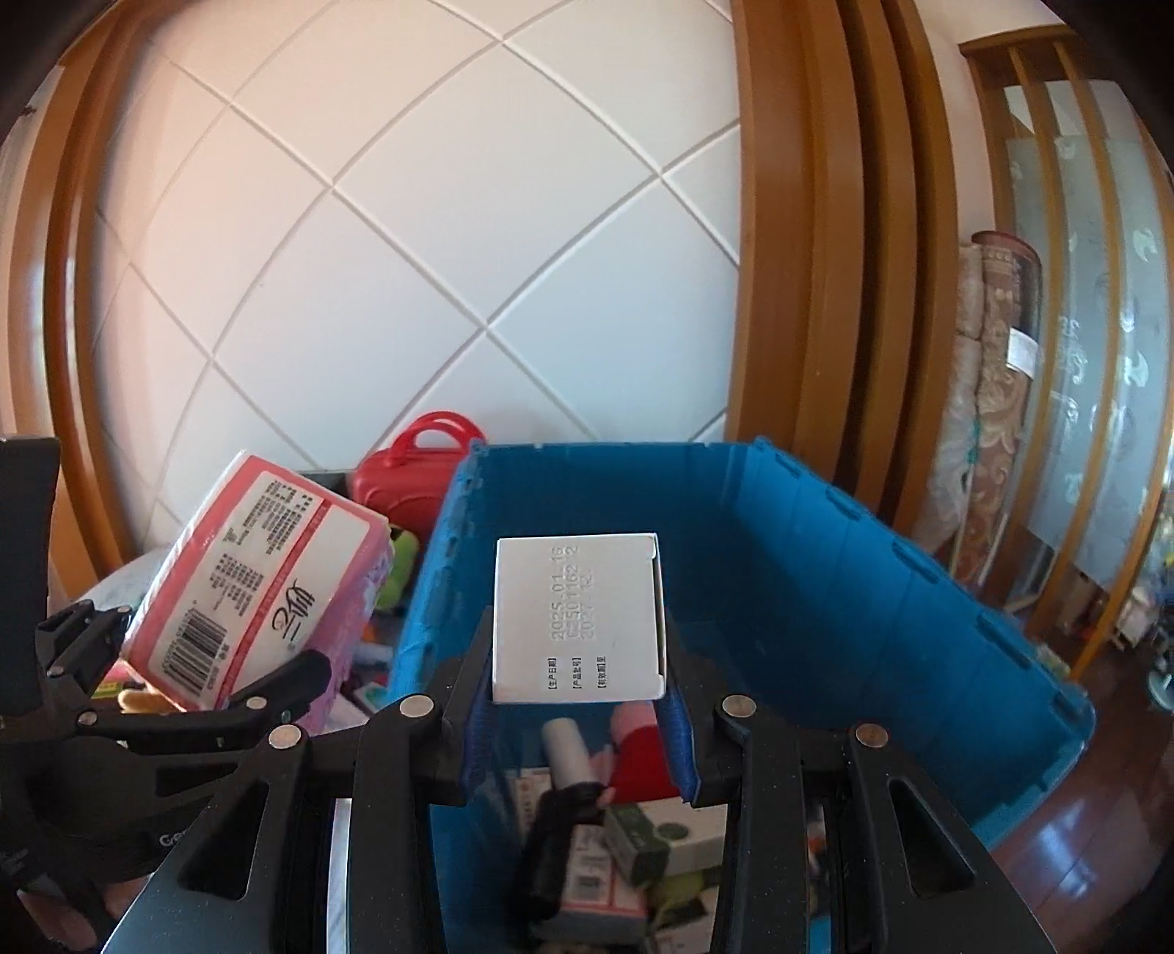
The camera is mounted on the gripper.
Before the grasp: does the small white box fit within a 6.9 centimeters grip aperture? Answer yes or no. Yes.
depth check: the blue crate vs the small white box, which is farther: Of the two, the blue crate and the small white box, the farther is the blue crate.
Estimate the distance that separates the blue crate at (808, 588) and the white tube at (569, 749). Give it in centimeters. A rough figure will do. The actual distance between the blue crate and the white tube is close to 31 centimeters.
